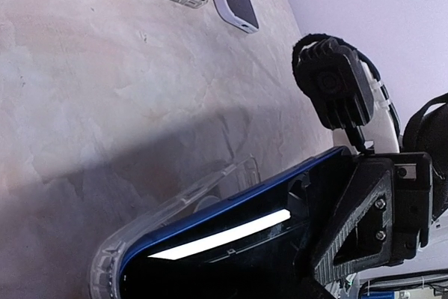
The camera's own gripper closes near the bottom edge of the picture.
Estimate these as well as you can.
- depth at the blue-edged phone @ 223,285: 8 centimetres
